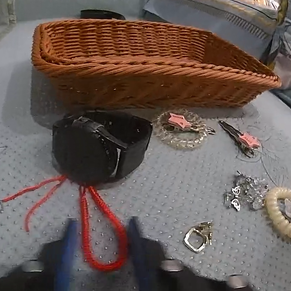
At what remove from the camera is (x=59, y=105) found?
20.6 cm

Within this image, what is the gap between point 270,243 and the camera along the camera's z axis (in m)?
0.13

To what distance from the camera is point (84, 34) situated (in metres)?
0.28

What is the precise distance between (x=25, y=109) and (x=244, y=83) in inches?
8.96

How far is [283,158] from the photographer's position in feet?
0.72

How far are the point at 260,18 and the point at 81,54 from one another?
0.51 metres

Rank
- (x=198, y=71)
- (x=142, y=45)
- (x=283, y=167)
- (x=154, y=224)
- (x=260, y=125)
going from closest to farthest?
(x=154, y=224)
(x=198, y=71)
(x=283, y=167)
(x=260, y=125)
(x=142, y=45)

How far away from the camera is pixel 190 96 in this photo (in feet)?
0.74

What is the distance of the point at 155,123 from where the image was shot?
0.20 meters

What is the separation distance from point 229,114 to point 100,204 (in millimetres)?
200

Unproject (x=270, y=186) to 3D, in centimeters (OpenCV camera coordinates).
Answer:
(11.8, 3.3, 17.9)

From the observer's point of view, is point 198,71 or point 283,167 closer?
point 198,71

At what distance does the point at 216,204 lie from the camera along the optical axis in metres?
0.15

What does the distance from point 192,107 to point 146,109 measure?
5.9 cm

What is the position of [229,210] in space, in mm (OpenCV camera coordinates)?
(64, 46, 150)

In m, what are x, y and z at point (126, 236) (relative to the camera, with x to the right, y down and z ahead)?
(-0.010, 0.052, 0.118)

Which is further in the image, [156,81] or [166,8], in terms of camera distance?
[166,8]

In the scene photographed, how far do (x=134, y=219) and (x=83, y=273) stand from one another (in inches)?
1.66

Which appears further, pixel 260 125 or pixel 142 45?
pixel 142 45

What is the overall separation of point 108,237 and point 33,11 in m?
1.03

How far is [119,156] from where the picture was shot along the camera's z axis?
127 mm

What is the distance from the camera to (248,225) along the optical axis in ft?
0.47

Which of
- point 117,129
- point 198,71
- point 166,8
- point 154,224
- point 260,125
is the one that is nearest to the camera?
point 154,224
